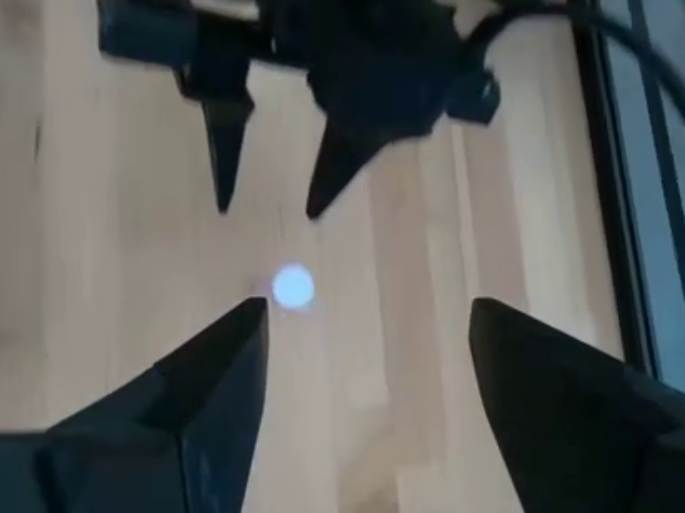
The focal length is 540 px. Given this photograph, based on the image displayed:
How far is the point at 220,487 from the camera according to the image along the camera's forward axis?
0.084 m

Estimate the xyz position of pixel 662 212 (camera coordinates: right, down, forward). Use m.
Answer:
(1.102, -0.155, 1.881)

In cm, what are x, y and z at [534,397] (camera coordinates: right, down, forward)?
(2.9, 2.1, 8.2)

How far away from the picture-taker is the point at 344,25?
18.8cm

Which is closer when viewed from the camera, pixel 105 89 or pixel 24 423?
pixel 24 423

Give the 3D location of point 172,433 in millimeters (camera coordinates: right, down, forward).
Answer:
(-20, 21, 61)

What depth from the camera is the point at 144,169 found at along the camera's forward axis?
36.6 cm

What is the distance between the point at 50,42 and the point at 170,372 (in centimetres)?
37.1

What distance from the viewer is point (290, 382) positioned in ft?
1.264

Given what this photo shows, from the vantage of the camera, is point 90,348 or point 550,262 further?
point 550,262

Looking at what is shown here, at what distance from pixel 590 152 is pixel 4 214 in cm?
50.8

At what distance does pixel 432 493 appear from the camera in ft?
1.362

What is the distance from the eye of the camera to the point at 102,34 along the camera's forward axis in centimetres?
17.9

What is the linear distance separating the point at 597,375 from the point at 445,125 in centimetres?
42.0

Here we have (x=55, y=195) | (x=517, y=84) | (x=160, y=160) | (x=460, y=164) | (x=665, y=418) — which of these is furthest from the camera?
(x=517, y=84)

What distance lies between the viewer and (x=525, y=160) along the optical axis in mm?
497

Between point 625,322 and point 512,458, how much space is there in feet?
1.570

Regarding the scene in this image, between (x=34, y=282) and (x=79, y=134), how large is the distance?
4.10 inches

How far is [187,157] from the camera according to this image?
379 millimetres

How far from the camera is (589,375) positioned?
7.4cm

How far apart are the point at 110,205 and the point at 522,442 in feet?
1.093

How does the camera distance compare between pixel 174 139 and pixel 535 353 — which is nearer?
pixel 535 353

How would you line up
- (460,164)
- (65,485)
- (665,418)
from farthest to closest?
(460,164), (665,418), (65,485)
